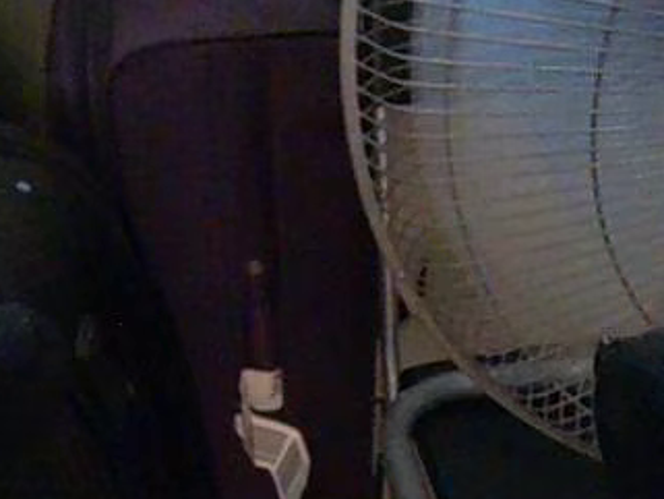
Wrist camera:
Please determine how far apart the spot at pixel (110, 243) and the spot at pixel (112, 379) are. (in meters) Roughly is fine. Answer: That's roughly 0.10 m.
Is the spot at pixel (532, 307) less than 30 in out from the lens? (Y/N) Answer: Y
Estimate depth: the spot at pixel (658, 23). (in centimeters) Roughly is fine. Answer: It's 32 cm away.
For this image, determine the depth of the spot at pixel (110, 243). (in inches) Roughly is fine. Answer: The spot at pixel (110, 243) sits about 21 in away.
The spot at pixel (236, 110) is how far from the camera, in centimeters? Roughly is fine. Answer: Looks like 59 cm.
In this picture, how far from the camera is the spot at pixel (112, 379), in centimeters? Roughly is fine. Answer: I'd say 49 cm.
